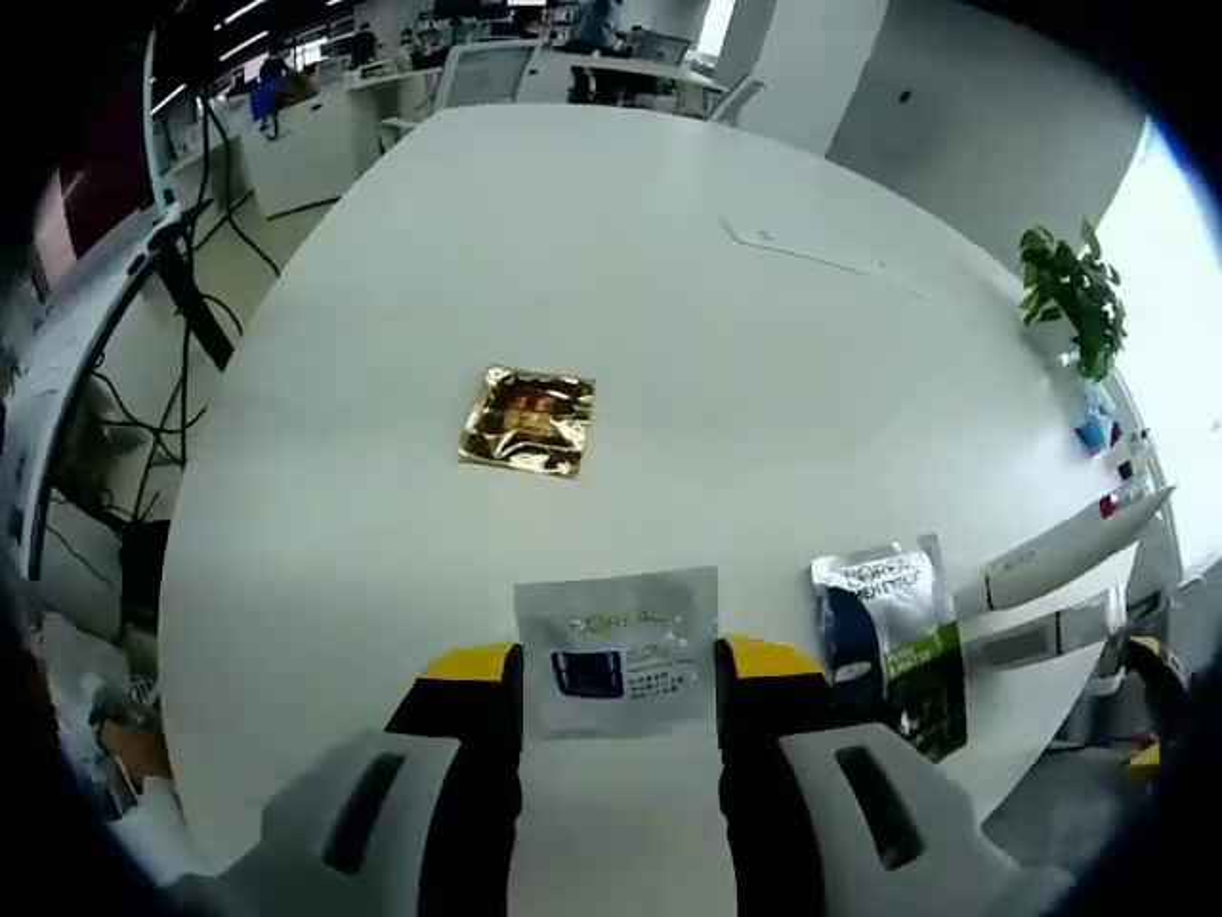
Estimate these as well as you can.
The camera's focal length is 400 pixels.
How much jaw opening does the small gold packet require?
2.5 in
From the camera, how far is the small gold packet?
8.3 in
